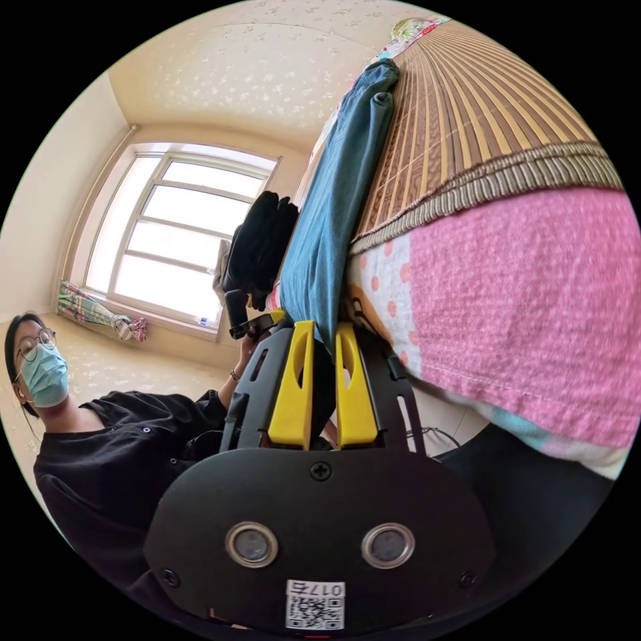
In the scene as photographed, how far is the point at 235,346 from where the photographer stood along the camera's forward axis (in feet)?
5.856

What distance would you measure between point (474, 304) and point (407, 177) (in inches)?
3.34

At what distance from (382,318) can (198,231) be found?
2204 mm

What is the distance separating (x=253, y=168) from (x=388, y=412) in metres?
2.518

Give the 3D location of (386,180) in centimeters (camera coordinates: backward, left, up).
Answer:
(-10.6, -5.0, 10.8)

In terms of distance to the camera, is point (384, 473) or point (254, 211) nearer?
point (384, 473)

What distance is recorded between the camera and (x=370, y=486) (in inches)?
1.57

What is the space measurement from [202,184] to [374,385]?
2.572m

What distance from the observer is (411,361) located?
9.5 cm

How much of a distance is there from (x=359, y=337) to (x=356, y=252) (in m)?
0.063

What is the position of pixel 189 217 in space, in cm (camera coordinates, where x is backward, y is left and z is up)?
(-151.6, 140.7, 120.3)

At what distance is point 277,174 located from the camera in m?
1.541

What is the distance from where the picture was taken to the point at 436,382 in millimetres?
80

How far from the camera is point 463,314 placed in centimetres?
5.7

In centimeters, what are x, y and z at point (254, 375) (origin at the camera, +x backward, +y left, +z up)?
(-8.4, 3.0, -2.2)

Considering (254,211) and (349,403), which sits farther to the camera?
(254,211)

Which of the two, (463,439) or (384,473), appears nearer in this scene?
(384,473)

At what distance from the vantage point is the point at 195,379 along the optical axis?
1.374 m

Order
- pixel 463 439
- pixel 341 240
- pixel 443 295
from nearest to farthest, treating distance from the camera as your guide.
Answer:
1. pixel 443 295
2. pixel 341 240
3. pixel 463 439

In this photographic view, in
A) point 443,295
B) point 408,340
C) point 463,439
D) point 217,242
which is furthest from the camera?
point 217,242

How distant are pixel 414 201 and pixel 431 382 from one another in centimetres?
9.2

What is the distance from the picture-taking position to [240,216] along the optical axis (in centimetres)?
169.1

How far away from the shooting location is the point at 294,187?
1.607 m
